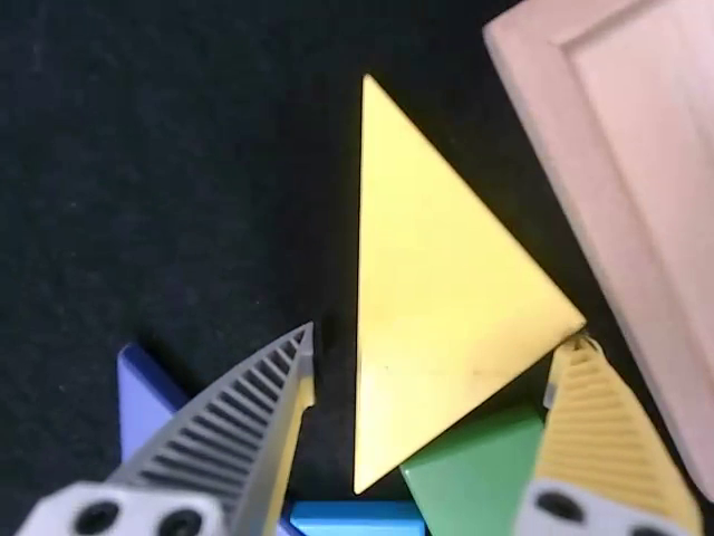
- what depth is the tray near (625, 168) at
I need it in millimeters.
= 95
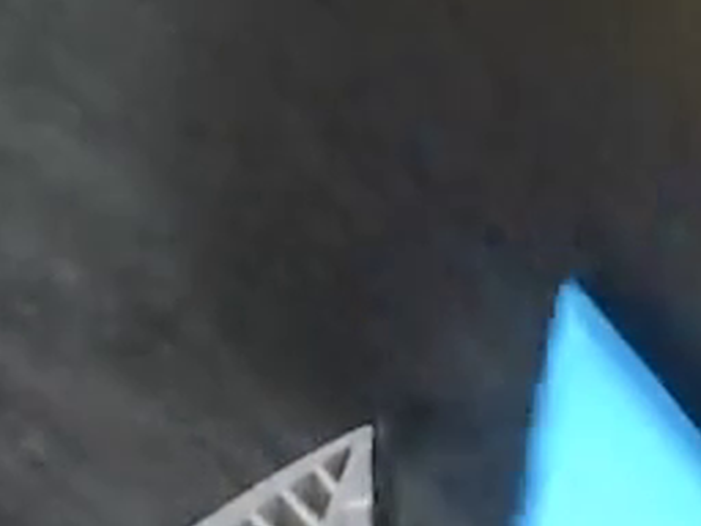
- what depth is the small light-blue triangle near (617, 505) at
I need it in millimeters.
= 114
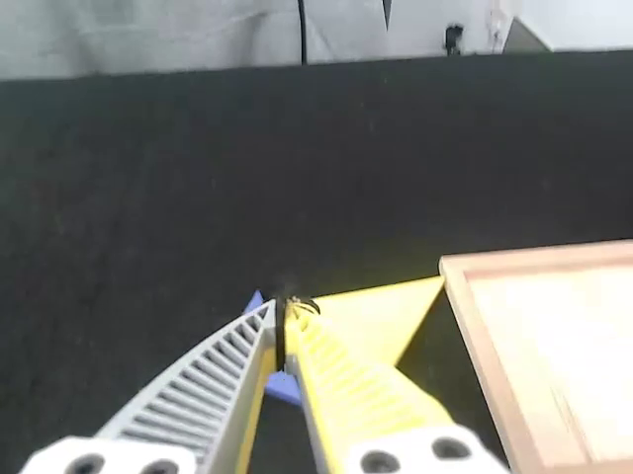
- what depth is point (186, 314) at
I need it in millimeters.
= 247
